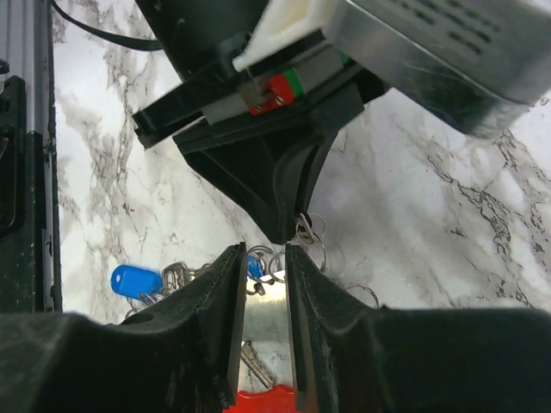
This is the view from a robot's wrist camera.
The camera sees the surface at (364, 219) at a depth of 20 cm.
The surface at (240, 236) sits 23 cm from the camera.
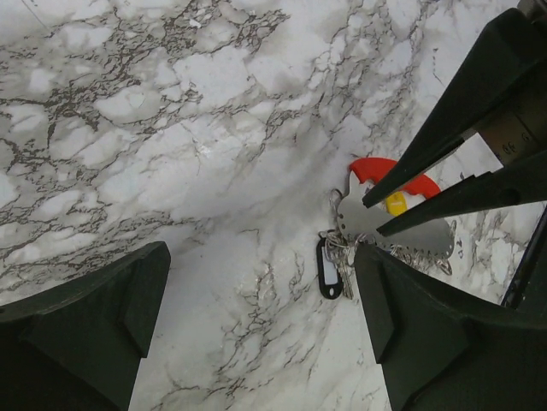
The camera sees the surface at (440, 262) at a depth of 34 cm.
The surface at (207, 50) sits 25 cm from the camera.
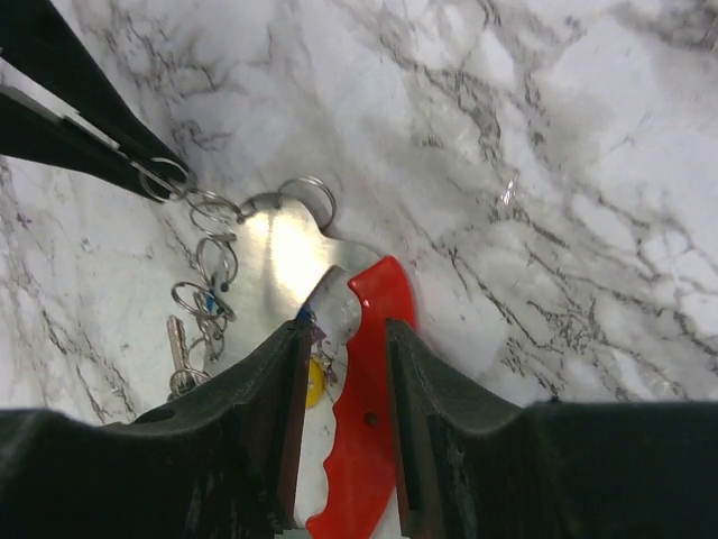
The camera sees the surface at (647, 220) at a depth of 13 cm.
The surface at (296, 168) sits 18 cm from the camera.
